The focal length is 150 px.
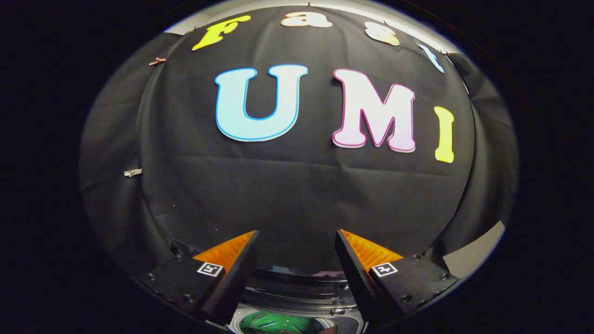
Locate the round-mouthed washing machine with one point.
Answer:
[297, 297]

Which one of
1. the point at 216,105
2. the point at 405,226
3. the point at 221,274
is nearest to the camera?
the point at 221,274

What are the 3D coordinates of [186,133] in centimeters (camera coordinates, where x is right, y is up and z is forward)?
(-43.0, 17.0, 43.4)

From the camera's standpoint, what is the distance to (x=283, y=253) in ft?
1.826

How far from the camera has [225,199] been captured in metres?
0.497

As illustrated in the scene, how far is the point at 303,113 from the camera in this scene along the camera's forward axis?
0.430 metres

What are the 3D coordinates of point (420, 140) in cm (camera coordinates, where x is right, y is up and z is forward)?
(46.5, 14.8, 44.5)

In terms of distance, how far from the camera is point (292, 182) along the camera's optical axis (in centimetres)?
48.2

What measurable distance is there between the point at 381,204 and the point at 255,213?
0.465m

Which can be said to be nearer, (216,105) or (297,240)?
(216,105)

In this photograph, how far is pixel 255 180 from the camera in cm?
48.0

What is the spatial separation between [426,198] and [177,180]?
1080mm

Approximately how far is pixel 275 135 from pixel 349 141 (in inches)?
9.04

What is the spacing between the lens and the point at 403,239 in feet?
1.796

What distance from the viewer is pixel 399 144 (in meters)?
0.452

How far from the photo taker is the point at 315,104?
424mm

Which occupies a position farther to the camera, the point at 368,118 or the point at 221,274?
the point at 368,118

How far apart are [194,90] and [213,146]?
298 mm
